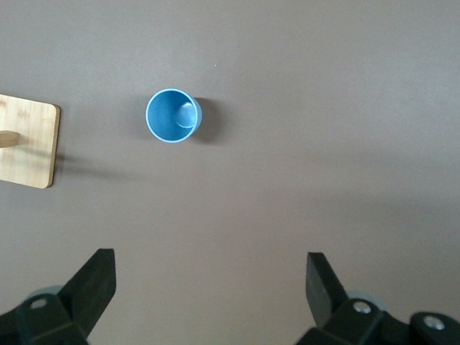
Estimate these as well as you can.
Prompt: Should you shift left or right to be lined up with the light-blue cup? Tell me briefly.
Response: The light-blue cup is positioned to the gripper's left.

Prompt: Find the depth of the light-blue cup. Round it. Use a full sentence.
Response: The distance between the lens and the light-blue cup is 58 cm.

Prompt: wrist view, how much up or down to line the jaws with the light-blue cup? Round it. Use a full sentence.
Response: According to the wrist camera, the light-blue cup sits relative to the claw's center line at 8 cm up.

